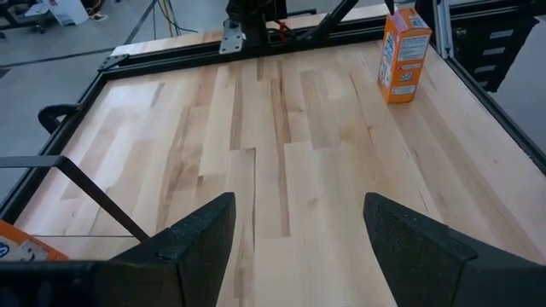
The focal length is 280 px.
The gripper's remaining advance to be level with the orange box @ <408, 32> is 31 centimetres.
Pointing the fingers straight at the orange box @ <408, 32> calls for a shift of 17 centimetres to the right and 9 centimetres up.
